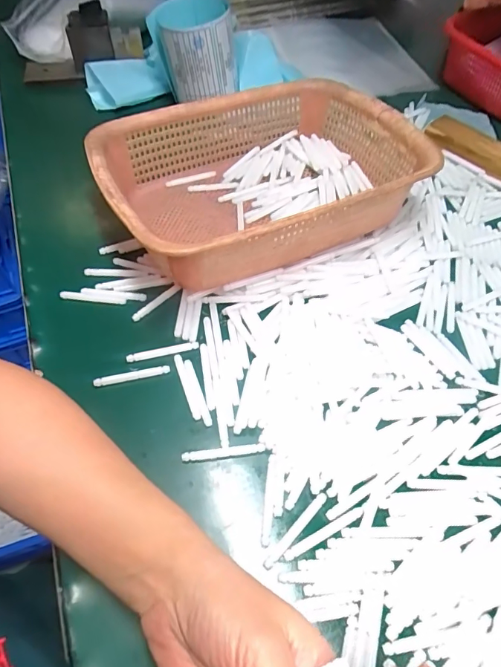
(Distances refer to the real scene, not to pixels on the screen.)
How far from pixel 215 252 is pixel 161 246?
0.153 ft

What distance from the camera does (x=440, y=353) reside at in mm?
360

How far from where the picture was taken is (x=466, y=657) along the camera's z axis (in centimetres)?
24.0

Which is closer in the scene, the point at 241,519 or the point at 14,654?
the point at 14,654

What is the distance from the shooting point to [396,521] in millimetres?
284

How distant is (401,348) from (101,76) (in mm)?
506

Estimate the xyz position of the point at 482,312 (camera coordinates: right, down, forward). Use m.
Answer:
(0.200, -0.018, 0.379)

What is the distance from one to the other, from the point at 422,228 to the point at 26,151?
51.4cm

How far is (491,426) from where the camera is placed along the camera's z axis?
0.32 meters

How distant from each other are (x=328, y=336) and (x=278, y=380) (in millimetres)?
59

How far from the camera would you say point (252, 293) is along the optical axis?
388 mm

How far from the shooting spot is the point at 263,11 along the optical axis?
71.6cm

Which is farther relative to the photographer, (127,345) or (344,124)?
(344,124)

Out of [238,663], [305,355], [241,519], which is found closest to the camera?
[238,663]

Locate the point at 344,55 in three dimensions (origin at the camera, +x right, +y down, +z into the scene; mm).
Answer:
(143, -422, 668)

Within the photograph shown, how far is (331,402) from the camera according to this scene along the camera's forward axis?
325mm

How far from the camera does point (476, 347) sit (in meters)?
0.36

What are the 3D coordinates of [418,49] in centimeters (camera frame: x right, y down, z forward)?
(29.3, -49.6, 76.9)

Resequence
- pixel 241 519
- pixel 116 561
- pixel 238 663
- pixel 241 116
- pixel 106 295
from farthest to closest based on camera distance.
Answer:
pixel 241 116 → pixel 106 295 → pixel 241 519 → pixel 116 561 → pixel 238 663

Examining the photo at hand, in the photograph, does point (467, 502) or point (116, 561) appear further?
point (467, 502)

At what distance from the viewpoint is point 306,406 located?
1.057 feet

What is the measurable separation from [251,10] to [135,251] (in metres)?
0.54

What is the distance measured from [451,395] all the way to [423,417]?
34 millimetres
